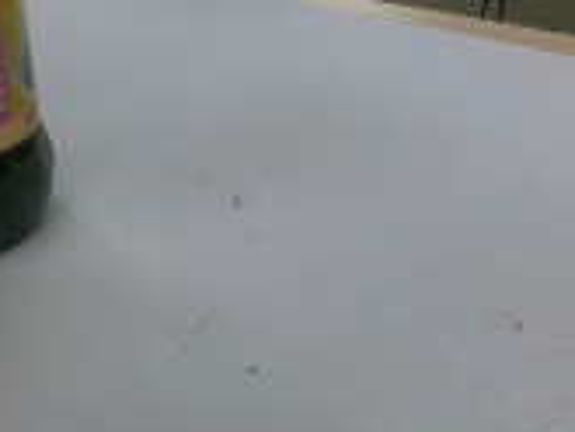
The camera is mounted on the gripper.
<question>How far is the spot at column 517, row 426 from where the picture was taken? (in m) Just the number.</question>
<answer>0.187</answer>
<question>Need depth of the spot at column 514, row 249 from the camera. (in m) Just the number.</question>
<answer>0.253</answer>
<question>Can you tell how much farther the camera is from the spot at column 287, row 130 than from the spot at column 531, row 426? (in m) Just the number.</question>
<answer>0.134</answer>
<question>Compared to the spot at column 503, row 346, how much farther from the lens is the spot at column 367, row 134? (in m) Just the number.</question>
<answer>0.110</answer>
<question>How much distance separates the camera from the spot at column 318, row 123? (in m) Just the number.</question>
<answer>0.329</answer>
